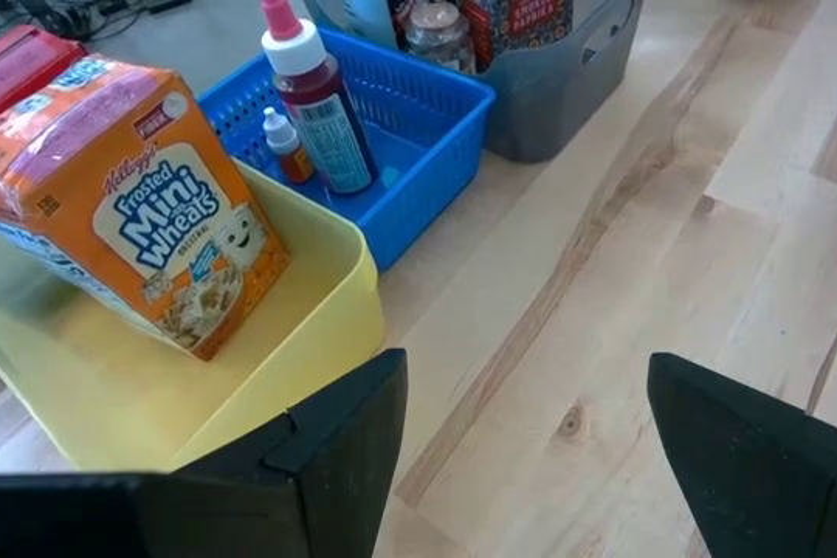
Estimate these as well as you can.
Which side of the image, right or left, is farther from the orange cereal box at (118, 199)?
right

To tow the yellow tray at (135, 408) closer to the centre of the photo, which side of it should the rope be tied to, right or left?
right

